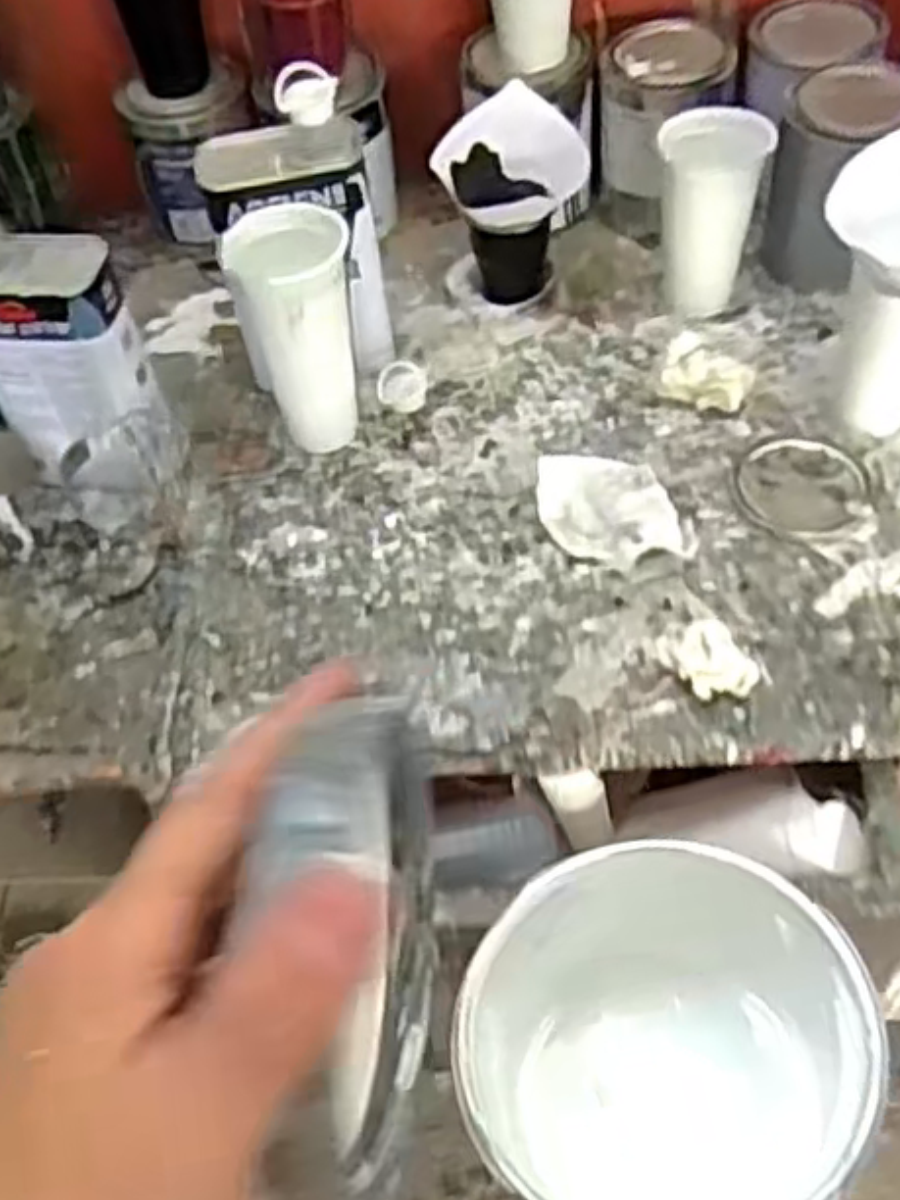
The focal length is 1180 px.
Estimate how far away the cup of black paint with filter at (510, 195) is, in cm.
92.9
